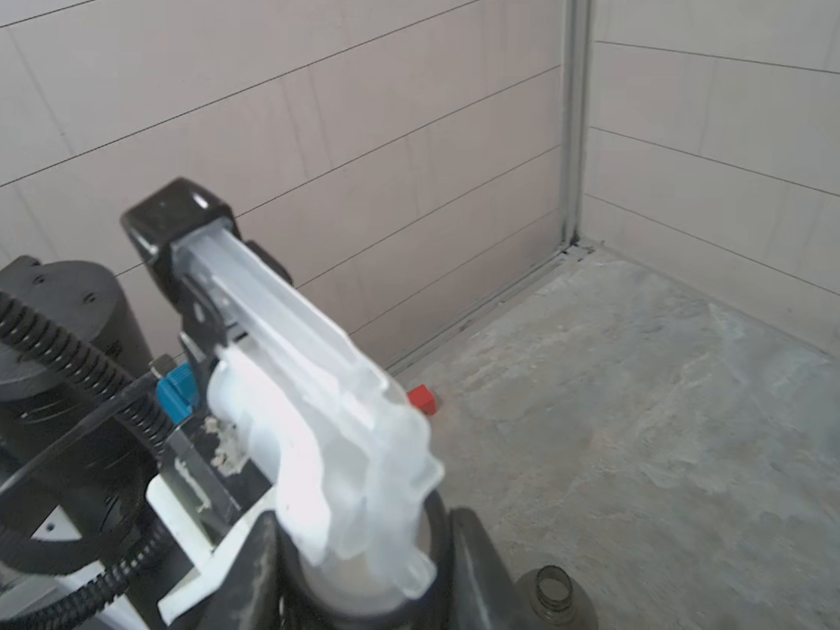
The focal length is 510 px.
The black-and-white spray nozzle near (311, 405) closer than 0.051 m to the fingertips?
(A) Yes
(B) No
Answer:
A
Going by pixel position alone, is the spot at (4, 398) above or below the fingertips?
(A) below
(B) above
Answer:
B
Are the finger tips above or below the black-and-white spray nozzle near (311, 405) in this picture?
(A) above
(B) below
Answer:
B
